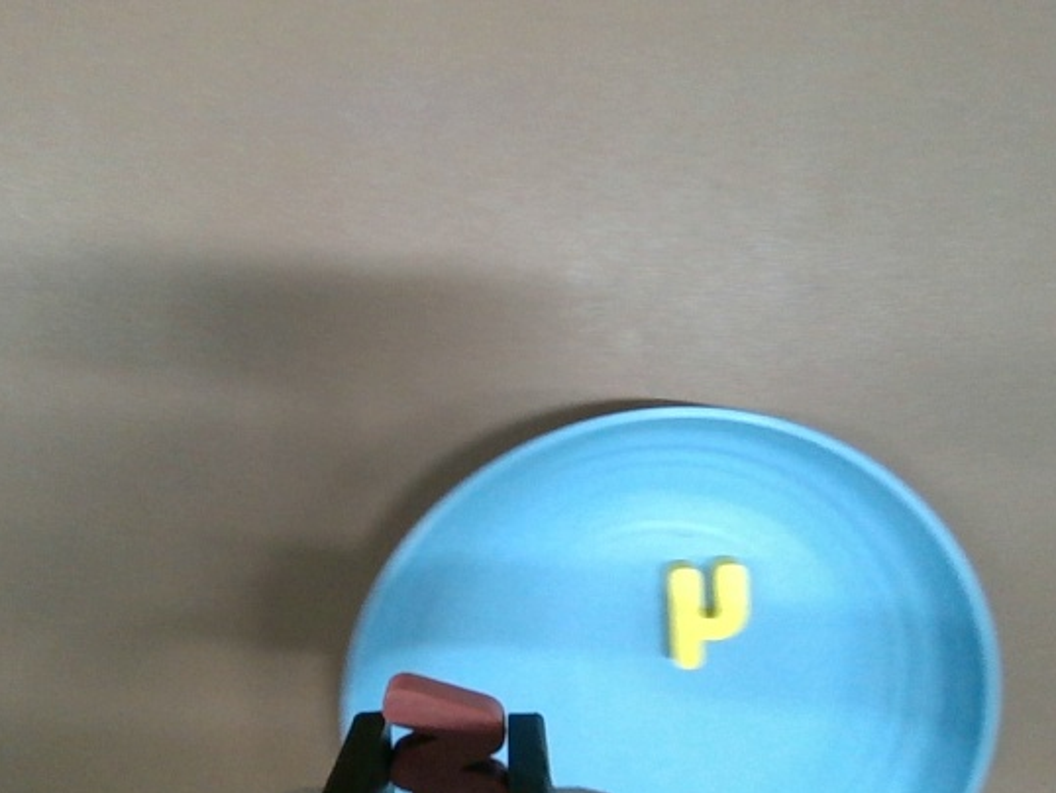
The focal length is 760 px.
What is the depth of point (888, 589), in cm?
23.4
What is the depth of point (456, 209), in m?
0.220
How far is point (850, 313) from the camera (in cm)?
22.6
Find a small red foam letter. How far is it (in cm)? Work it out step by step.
Position in the image: (446, 762)
Endpoints: (391, 766), (497, 750)
Apparent span = sqrt((497 - 391)^2 + (766 - 750)^2) = 107 px
True span: about 2.1 cm
Depth = focal length * true span / apparent span = 760 * 2.1 / 107 = 14.9 cm
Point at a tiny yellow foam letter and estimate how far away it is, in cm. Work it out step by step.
Position in the image: (705, 611)
Endpoints: (666, 613), (748, 613)
Apparent span = 748 - 666 = 82 px
True span: about 2.5 cm
Depth = focal length * true span / apparent span = 760 * 2.5 / 82 = 23.2 cm
